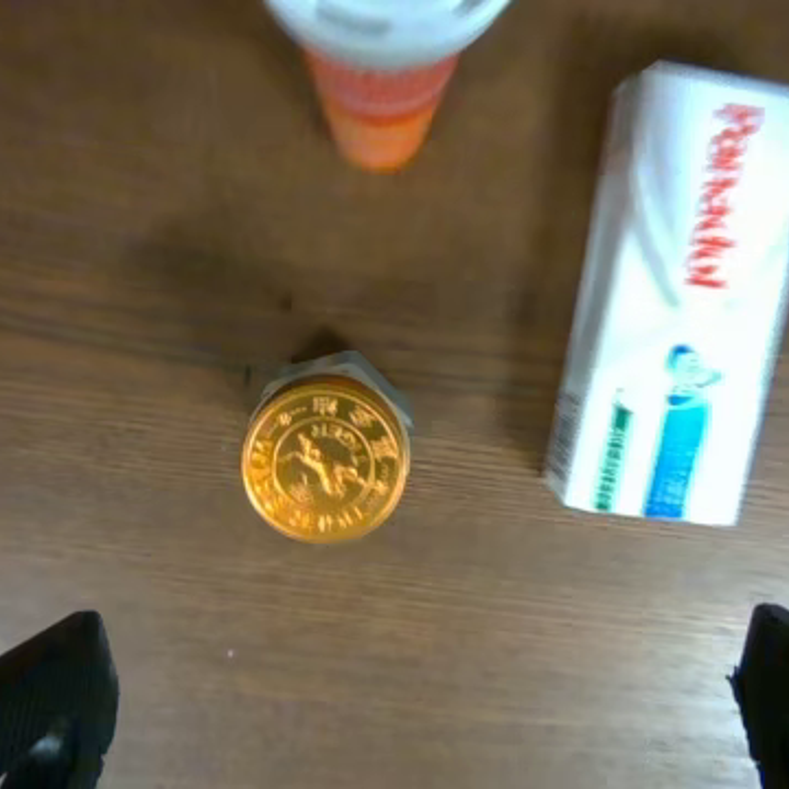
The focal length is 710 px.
Which of the two, the white cap at (380, 33) or the white Panadol box at (717, 141), is farther from the gripper's fingertips right now?
(a) the white cap
(b) the white Panadol box
Answer: b
What horizontal direction, left or right, takes the small gold-capped jar to the white Panadol box at (717, 141) in this picture?
(a) right
(b) left
Answer: a
Toward the white cap at (380, 33): does the small gold-capped jar go closer to the camera or farther from the camera?
(a) closer
(b) farther
Answer: a
